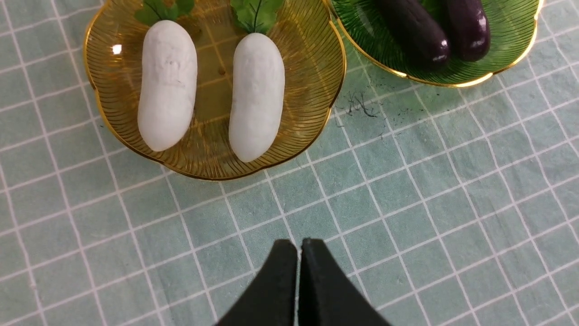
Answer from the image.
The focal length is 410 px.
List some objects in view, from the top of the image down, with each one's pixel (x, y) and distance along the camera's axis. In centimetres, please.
green glass bowl: [513, 24], 45.5 cm
purple eggplant: [470, 34], 42.8 cm
purple eggplant: [421, 39], 41.9 cm
amber glass bowl: [311, 47], 44.0 cm
white radish: [169, 65], 36.9 cm
white radish: [258, 75], 37.7 cm

